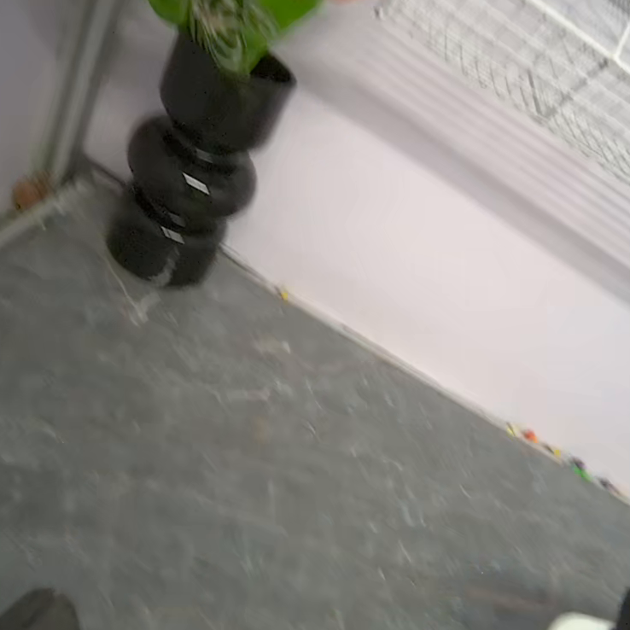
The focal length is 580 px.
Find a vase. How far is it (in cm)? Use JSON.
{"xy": [189, 187], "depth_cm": 42.5}
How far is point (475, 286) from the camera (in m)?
0.564
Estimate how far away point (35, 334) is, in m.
0.380
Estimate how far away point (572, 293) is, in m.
0.556
